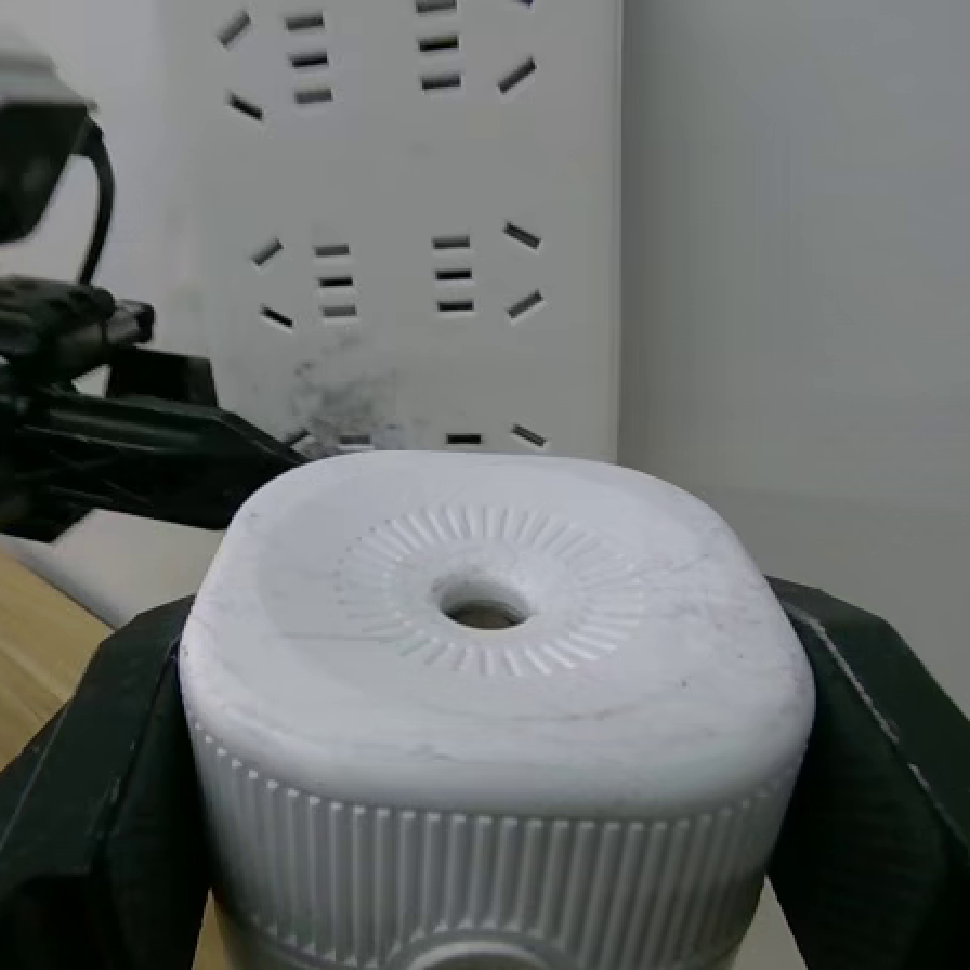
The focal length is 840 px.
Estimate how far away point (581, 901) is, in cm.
6.3
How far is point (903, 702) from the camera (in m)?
0.067
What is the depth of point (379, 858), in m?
0.063
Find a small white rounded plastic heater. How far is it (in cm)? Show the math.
Location: (499, 698)
Edges: (195, 745), (804, 745)
Apparent span = 804 − 195 = 609 px
True span ≈ 4.9 cm
Depth = focal length × true span ÷ apparent span = 840 × 4.9 ÷ 609 = 6.8 cm
